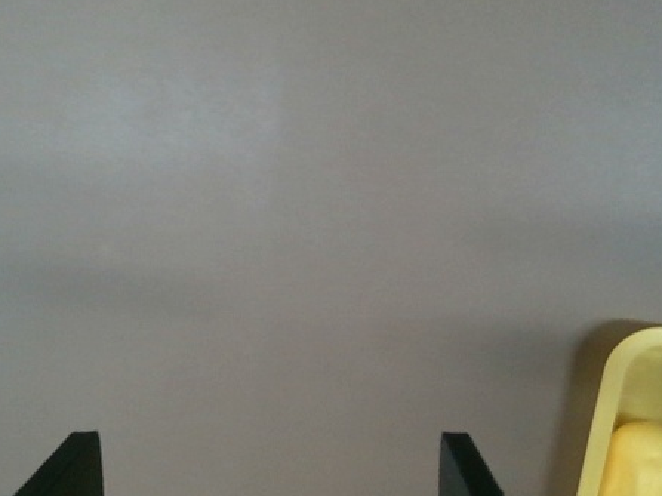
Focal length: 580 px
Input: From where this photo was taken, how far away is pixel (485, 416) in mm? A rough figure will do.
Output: 452 mm
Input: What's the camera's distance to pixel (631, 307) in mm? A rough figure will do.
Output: 428 mm
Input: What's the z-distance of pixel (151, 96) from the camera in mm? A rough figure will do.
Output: 456 mm
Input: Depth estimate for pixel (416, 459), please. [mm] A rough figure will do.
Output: 463 mm
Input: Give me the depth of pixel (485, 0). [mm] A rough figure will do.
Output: 416 mm
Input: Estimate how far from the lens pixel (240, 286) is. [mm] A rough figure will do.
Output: 466 mm
